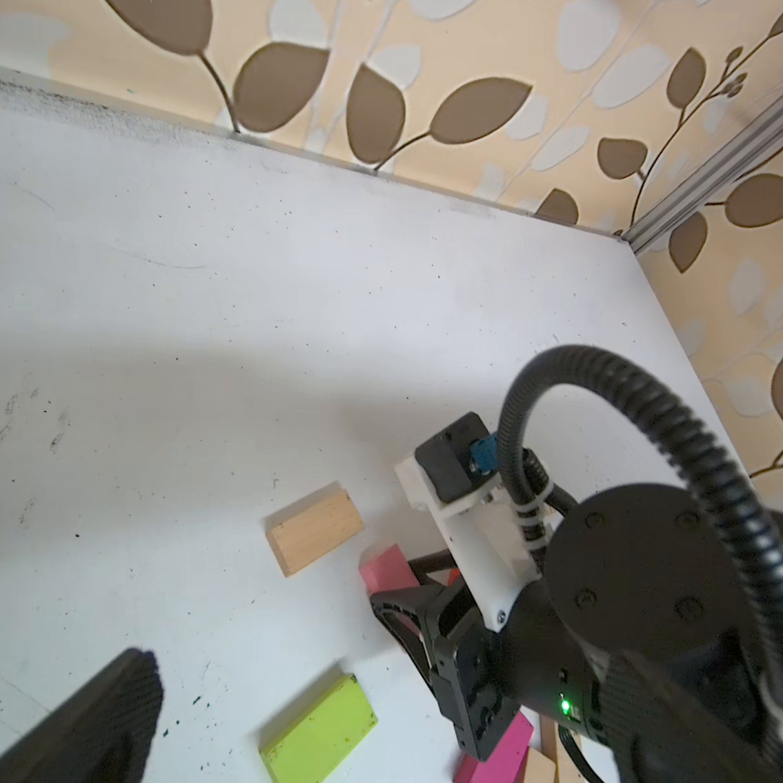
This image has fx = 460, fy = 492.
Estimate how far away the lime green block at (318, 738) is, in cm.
24.6
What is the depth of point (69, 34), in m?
0.355
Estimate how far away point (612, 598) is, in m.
0.144
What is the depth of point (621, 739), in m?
0.089
